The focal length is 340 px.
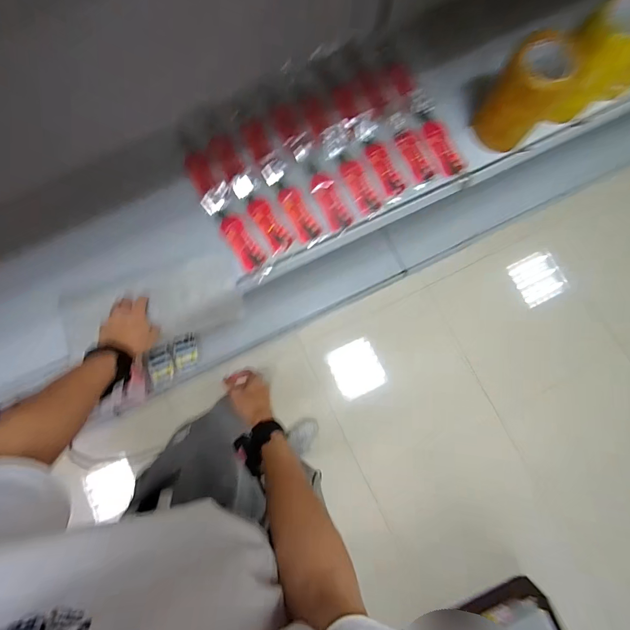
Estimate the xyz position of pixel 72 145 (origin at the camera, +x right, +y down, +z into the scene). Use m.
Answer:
(-0.464, -0.325, 0.652)

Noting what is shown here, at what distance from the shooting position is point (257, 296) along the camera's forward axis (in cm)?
131.4

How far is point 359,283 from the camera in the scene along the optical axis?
1395 millimetres

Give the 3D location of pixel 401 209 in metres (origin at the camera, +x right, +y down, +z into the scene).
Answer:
(0.184, -0.224, 0.724)

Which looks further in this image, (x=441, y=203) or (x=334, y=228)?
(x=441, y=203)

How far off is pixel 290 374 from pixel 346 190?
874 mm

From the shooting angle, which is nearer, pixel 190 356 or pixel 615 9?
pixel 615 9

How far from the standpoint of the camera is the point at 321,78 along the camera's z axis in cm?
73.1

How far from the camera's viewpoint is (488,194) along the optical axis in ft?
4.178

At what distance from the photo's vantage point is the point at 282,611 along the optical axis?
1.229ft

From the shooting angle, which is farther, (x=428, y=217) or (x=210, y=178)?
(x=428, y=217)

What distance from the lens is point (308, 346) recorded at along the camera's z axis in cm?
140.1

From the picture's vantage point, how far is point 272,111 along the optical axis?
73.8 cm

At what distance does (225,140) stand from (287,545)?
756 mm

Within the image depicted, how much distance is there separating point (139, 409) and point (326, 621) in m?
1.229

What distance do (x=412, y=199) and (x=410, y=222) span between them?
63.0cm

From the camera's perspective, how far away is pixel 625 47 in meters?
0.591

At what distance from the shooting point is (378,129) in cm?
72.3

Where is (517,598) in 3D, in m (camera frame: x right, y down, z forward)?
(0.691, 0.969, 1.165)

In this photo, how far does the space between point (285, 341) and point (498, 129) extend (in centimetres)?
98.9

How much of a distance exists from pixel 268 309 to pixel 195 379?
16.05 inches
